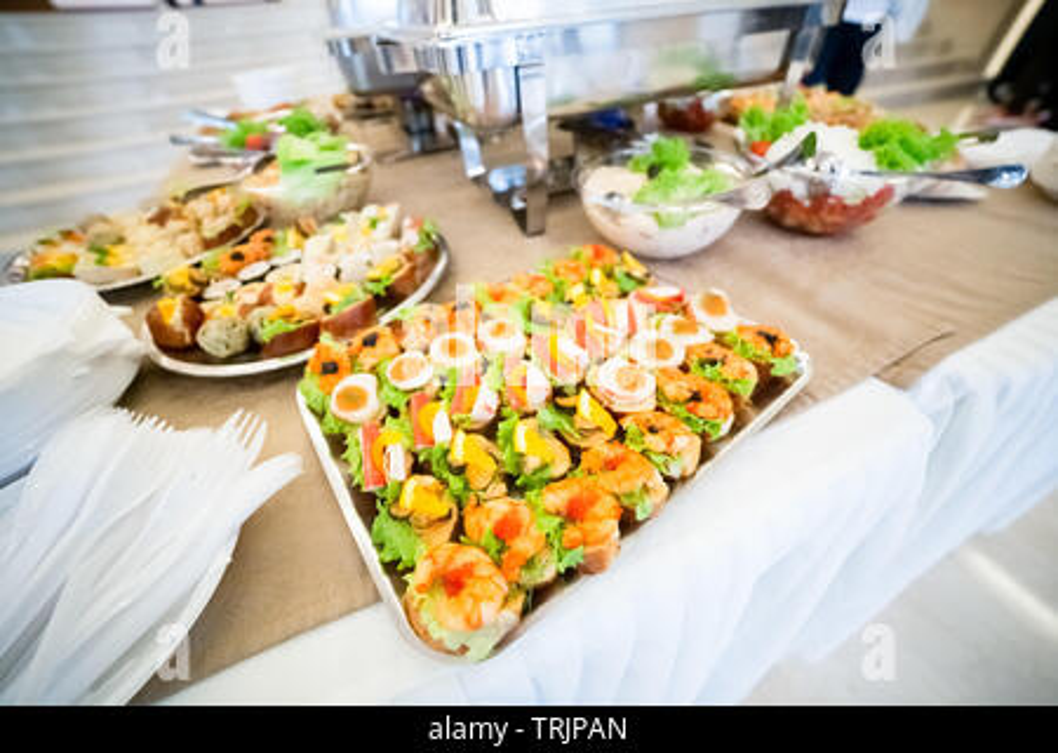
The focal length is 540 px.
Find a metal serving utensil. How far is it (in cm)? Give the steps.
Pixel: (939, 175)
Edge pixels: (817, 163), (1023, 177)
Apparent span = sqrt((1023 - 817)^2 + (177 - 163)^2) = 206 px
Actual span ≈ 23.7 cm
Depth = focal length * actual span / apparent span = 540 * 23.7 / 206 = 62.1 cm
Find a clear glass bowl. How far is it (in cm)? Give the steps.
Pixel: (643, 220)
Edge pixels: (577, 191), (737, 217)
Apparent span = sqrt((737 - 577)^2 + (217 - 191)^2) = 162 px
Actual span ≈ 20.6 cm
Depth = focal length * actual span / apparent span = 540 * 20.6 / 162 = 68.7 cm
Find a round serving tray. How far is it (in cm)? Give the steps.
Pixel: (273, 363)
Edge pixels: (163, 368), (443, 276)
Apparent span = sqrt((443 - 163)^2 + (368 - 276)^2) = 295 px
Actual span ≈ 31.7 cm
Depth = focal length * actual span / apparent span = 540 * 31.7 / 295 = 58.0 cm
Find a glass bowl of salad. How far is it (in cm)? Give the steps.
Pixel: (845, 149)
Edge pixels: (748, 158), (948, 158)
Apparent span = 948 - 748 = 200 px
Actual span ≈ 26.7 cm
Depth = focal length * actual span / apparent span = 540 * 26.7 / 200 = 72.1 cm
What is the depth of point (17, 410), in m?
0.450
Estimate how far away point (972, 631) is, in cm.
85.7
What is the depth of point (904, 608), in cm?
89.0
